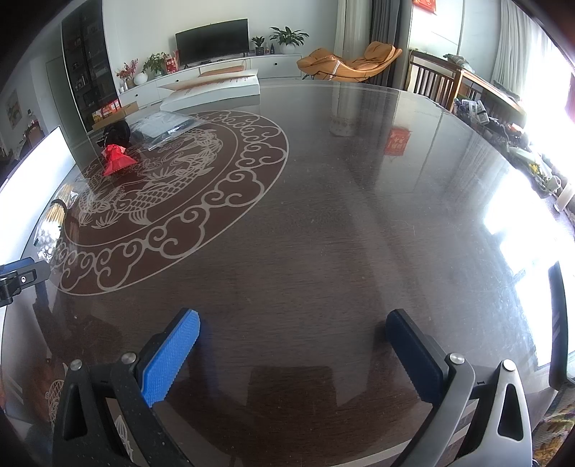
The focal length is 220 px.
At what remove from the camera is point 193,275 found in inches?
4.92

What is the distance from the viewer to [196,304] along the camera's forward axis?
0.114 m

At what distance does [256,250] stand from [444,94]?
2.088 m

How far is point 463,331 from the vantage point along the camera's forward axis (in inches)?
3.84

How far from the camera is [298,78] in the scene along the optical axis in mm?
2097

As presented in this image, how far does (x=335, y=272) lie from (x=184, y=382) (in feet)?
0.341

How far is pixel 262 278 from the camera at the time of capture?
12.3 cm

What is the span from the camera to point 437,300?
111mm

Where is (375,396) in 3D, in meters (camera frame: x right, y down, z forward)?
(0.041, 0.073, 0.083)

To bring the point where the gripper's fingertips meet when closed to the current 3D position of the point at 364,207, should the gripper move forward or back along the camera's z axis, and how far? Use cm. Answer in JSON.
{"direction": "forward", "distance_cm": 2.8}

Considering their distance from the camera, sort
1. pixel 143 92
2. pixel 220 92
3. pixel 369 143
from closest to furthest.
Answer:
pixel 369 143, pixel 220 92, pixel 143 92

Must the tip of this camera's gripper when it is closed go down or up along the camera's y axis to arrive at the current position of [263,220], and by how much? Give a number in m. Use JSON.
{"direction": "up", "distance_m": 0.054}

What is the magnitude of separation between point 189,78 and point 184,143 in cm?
272.3

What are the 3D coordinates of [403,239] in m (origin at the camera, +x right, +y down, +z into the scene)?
(0.076, -0.004, 0.139)

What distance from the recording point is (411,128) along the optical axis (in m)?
0.266

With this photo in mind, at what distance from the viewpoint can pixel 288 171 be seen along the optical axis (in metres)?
0.184

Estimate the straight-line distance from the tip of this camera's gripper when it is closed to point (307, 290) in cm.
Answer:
1.8

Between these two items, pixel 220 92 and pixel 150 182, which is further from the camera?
pixel 220 92

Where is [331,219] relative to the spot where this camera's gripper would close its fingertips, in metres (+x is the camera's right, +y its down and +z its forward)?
(0.026, -0.055, 0.020)

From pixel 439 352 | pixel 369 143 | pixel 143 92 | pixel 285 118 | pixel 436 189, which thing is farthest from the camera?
pixel 143 92

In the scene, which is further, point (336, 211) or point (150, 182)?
point (150, 182)

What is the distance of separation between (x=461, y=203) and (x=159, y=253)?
26.4cm

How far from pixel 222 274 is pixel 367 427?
0.380 feet

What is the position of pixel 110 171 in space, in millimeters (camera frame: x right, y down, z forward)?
(-199, -81, 170)

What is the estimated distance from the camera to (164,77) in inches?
69.09

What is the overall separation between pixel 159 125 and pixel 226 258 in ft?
0.922

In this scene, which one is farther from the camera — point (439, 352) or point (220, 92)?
point (220, 92)
